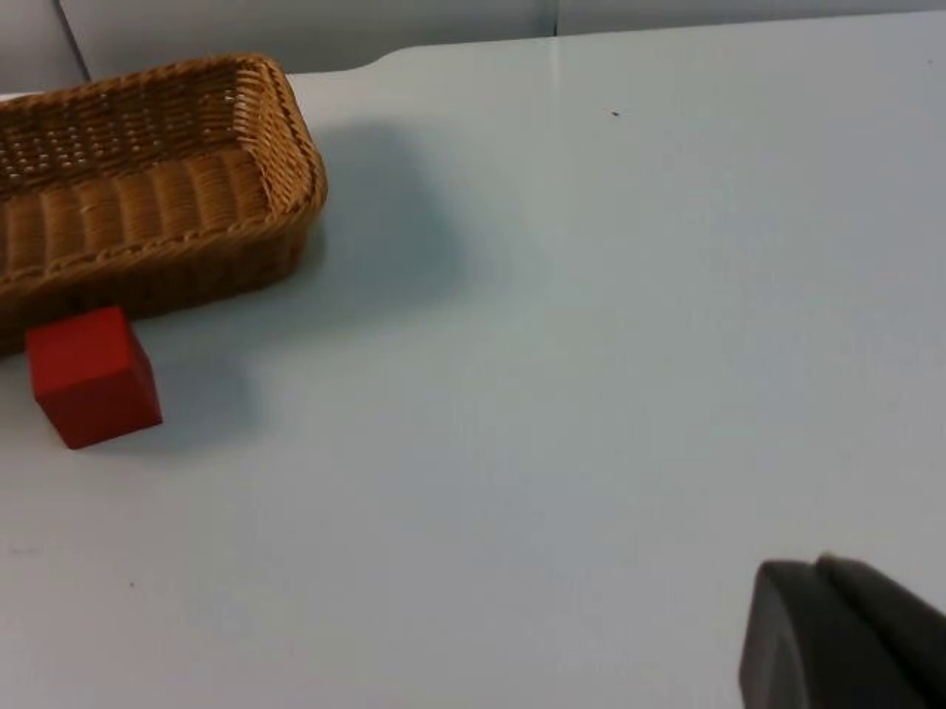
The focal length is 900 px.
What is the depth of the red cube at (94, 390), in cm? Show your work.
Real size ~ 6.6 cm
Endpoints: (73, 318), (109, 437)
Size in pixels = sqrt((109 - 73)**2 + (437 - 318)**2) = 124 px
Distance from the camera = focal length * real size / size in pixels = 900 * 6.6 / 124 = 47.9 cm
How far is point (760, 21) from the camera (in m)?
0.77
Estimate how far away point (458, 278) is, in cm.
56.4
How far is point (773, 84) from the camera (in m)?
0.68
